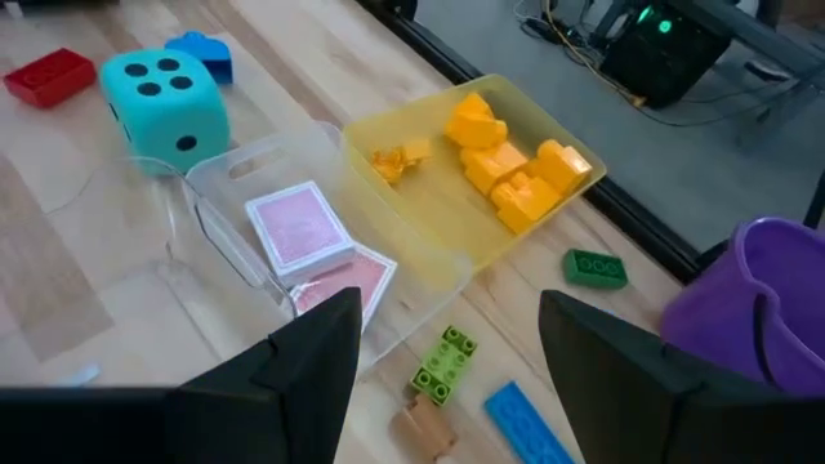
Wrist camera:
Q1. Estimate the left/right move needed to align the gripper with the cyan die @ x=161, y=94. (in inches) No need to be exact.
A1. left 8

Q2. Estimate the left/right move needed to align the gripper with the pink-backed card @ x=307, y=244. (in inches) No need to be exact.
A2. left 4

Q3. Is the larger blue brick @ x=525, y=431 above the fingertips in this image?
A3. no

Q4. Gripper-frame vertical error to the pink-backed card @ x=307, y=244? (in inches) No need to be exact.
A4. down 3

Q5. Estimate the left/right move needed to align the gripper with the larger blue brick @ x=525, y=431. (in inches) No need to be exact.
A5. right 3

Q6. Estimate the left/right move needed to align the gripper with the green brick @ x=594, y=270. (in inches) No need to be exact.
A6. right 7

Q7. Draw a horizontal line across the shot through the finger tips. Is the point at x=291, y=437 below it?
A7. yes

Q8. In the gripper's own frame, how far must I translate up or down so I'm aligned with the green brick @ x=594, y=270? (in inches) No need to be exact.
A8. down 5

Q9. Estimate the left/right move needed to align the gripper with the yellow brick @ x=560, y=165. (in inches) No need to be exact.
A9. right 6

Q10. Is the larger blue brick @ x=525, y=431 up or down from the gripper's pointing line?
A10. down

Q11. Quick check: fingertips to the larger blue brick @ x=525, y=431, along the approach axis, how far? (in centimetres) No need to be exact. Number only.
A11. 16

